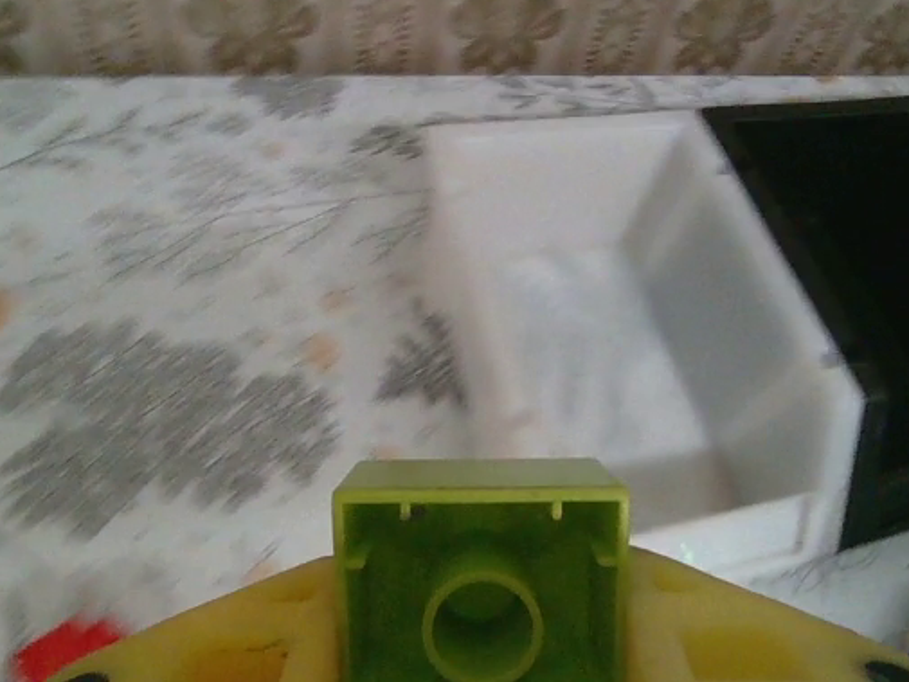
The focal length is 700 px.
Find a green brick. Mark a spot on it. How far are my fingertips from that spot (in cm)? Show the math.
Where the fingertips would meet: at (484, 590), depth ~ 9.4 cm
Green brick: at (483, 567), depth ~ 7.7 cm
Forward = object depth - fingertip depth = 7.7 - 9.4 = -1.7 cm
Right of the fingertips ~ 0.0 cm
Down from the fingertips ~ -0.9 cm
Total distance = sqrt(forward**2 + right**2 + down**2) = sqrt((-1.7)**2 + 0.0**2 + (-0.9)**2) = 1.9 cm
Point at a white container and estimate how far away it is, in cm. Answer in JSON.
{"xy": [638, 332], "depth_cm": 32.8}
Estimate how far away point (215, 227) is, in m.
0.324
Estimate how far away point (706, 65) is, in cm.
45.8
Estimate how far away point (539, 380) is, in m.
0.306
